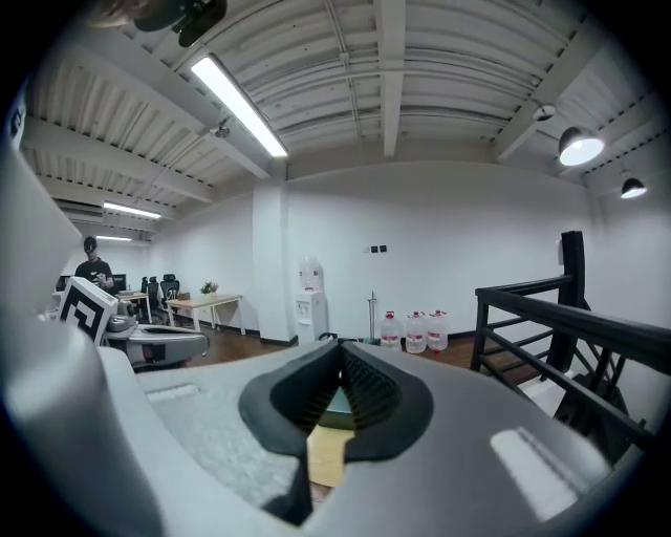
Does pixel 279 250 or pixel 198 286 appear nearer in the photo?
pixel 279 250

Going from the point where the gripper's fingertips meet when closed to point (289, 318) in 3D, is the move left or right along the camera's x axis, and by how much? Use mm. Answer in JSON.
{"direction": "left", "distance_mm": 690}

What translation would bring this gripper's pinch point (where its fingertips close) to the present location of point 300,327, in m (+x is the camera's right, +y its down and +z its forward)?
(-0.500, 0.751, 1.789)

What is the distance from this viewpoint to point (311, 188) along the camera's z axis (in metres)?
2.106

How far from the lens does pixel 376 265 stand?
1990 mm

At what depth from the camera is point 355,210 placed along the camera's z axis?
2019 mm

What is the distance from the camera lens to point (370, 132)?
5.504 feet

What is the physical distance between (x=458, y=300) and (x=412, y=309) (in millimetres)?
642

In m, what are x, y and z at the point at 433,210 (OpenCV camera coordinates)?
(1.218, -0.712, 1.816)

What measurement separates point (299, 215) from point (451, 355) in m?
2.660

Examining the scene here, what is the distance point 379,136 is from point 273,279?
2.423 meters

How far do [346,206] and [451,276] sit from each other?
5.453ft

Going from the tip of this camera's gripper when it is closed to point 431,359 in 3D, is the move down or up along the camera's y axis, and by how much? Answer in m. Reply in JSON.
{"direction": "down", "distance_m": 1.020}

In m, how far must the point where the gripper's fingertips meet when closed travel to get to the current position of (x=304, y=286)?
1.890

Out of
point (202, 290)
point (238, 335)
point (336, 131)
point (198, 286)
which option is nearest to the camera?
point (336, 131)

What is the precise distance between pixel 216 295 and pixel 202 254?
40.35 inches

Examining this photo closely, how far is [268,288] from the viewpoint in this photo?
2045mm

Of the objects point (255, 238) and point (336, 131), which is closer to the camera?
point (336, 131)

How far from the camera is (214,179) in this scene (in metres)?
2.224

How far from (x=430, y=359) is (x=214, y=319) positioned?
3.665m

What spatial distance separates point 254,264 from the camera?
2.087 m

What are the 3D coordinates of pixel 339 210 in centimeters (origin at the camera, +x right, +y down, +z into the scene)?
(-1.2, -73.9, 205.7)

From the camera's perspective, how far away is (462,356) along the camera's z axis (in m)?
1.387

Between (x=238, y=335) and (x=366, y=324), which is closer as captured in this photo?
(x=366, y=324)

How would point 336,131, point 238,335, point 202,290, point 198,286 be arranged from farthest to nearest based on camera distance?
point 198,286 > point 238,335 > point 202,290 > point 336,131

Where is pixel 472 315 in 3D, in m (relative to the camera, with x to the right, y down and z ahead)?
(1.784, 0.680, 1.703)

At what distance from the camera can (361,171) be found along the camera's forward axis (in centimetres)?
197.6
